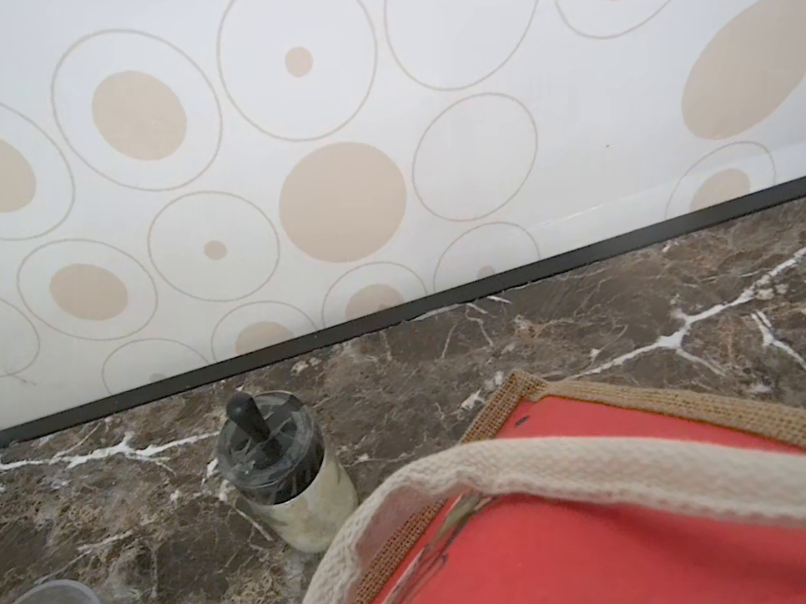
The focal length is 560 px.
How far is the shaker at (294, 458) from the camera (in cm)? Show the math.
True size: about 5.9 cm
Edges: (243, 501), (323, 436)
Size in pixels = sqrt((323 - 243)^2 + (501 - 436)^2) = 103 px
Distance = focal length * true size / size in pixels = 560 * 5.9 / 103 = 32.1 cm
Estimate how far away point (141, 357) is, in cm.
53.3
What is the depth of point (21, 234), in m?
0.417
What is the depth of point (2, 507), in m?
0.490
